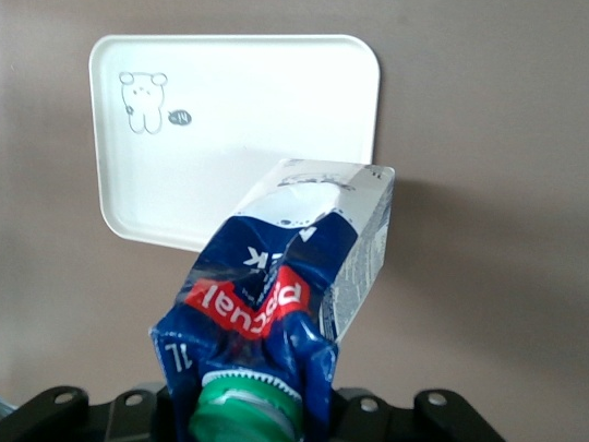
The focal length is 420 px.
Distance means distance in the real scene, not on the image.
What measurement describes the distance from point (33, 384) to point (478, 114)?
2.344 ft

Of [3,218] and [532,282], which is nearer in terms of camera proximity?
[532,282]

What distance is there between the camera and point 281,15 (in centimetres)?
37.6

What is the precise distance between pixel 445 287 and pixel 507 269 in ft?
0.181

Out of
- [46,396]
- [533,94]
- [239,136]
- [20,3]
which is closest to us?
[46,396]

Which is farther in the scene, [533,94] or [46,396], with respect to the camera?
[533,94]

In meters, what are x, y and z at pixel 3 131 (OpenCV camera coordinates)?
(-0.371, -0.114, 0.523)

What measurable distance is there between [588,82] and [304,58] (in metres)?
0.224

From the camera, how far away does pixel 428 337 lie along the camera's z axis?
1.357ft

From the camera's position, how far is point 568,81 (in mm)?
322

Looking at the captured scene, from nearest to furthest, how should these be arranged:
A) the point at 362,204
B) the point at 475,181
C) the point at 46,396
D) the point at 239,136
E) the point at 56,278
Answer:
the point at 46,396, the point at 362,204, the point at 475,181, the point at 239,136, the point at 56,278

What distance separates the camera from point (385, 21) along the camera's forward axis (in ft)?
1.152

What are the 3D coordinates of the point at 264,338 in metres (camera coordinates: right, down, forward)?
(-0.008, 0.031, 0.111)

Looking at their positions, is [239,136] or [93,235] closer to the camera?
[239,136]

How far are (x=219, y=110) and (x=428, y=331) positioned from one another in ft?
0.977

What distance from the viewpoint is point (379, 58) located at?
0.360 meters

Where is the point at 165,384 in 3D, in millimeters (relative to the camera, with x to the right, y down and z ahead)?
(-36, 46, 118)

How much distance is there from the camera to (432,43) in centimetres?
34.4

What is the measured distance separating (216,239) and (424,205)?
0.908ft

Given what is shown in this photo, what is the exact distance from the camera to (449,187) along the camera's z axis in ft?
1.215

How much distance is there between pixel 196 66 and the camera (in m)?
0.415

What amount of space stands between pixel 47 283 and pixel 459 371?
528 millimetres

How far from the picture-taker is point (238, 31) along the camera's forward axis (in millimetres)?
393
